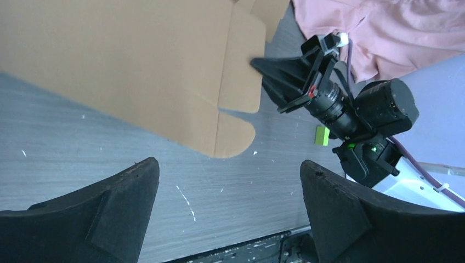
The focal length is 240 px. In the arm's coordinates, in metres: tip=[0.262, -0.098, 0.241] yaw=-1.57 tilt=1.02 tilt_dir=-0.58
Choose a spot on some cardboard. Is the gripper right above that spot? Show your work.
Cardboard: pixel (146, 59)
Spot straight below the gripper: (118, 136)
Error right in the picture ≈ -0.001 m
Error up in the picture ≈ 0.083 m
Picture right, in the arm's axes = (cos(yaw), sin(yaw)) = (cos(-1.57), sin(-1.57)) = (0.001, -1.000)
Picture up, in the arm's axes = (-sin(yaw), cos(yaw)) = (1.000, 0.001)
Move = error right · picture right + error up · picture up = -0.001 · (0.001, -1.000) + 0.083 · (1.000, 0.001) = (0.083, 0.001) m
Goal = tip + move = (0.262, -0.098) + (0.083, 0.001) = (0.345, -0.097) m
Length of the move = √(0.083² + 0.001²) = 0.083 m
Lined up (within 0.02 m)? 0.083 ≥ 0.02, so no
